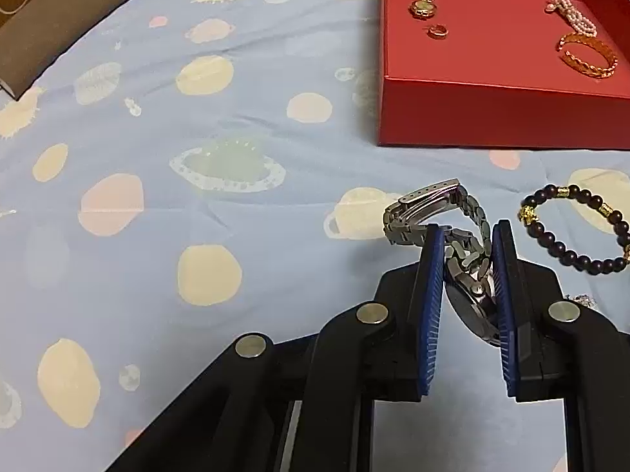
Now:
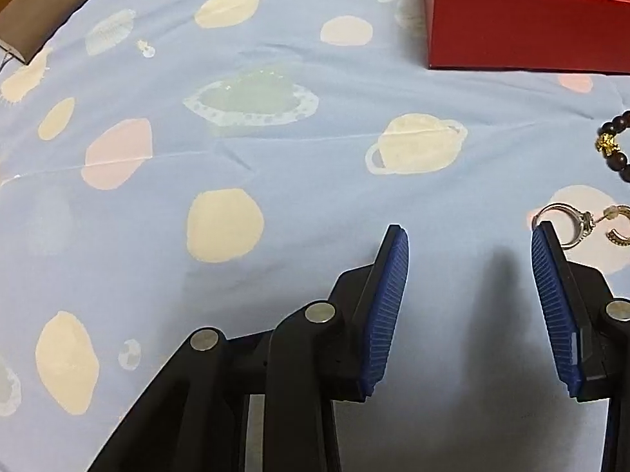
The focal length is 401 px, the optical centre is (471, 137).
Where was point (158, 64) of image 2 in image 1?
[145, 123]
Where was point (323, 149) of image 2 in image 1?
[289, 215]
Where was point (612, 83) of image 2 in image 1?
[538, 159]
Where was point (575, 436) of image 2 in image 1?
[490, 454]
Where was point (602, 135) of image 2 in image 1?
[524, 207]
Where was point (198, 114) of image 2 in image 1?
[183, 177]
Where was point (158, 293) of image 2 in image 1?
[153, 328]
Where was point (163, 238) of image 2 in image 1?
[157, 282]
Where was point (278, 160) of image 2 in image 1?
[252, 223]
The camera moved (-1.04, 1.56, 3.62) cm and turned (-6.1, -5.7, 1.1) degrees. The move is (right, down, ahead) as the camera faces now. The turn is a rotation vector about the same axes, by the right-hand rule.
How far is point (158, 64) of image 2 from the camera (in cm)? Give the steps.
Match in image 1: (145, 123)
Lens distortion: too large to triangulate
Depth by eye ≈ 17.4 cm
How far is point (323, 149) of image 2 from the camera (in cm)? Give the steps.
Match in image 1: (289, 215)
Lens distortion: too large to triangulate
Depth by eye ≈ 15.9 cm
